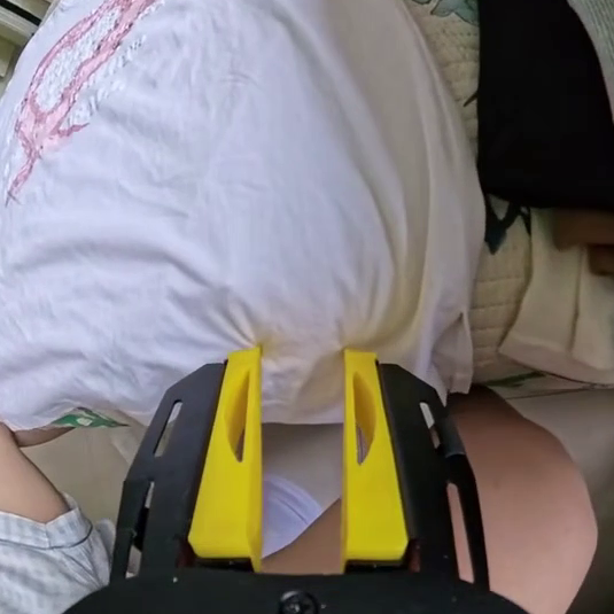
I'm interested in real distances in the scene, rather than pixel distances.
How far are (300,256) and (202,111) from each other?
0.444ft

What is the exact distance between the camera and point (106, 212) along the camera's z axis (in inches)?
8.82

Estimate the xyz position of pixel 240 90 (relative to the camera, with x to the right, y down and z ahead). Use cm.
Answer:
(-4.5, -15.5, 20.2)

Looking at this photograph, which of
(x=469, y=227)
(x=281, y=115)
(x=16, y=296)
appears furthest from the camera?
(x=16, y=296)

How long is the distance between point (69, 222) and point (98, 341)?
4.57 inches

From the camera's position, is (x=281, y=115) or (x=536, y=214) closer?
(x=536, y=214)

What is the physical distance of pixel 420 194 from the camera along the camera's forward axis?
0.167 meters

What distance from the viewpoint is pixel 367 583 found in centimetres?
4.1

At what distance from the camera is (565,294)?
14.6cm

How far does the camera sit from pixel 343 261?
0.609 ft

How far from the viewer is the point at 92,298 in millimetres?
222

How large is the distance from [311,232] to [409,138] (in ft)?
0.260

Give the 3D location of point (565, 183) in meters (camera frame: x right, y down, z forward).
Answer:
(0.123, -0.064, 0.122)

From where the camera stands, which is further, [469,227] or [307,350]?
[307,350]

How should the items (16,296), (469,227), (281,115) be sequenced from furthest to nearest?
(16,296) → (281,115) → (469,227)

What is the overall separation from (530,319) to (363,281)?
0.100m

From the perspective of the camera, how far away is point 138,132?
0.225m

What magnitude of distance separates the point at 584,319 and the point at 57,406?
1.479ft

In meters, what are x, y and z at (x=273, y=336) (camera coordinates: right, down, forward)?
(-0.020, 0.018, 0.194)

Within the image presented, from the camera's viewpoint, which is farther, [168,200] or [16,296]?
[16,296]

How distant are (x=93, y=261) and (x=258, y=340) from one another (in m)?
0.154

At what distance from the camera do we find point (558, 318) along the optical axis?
149 mm

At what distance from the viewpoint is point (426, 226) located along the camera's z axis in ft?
0.547
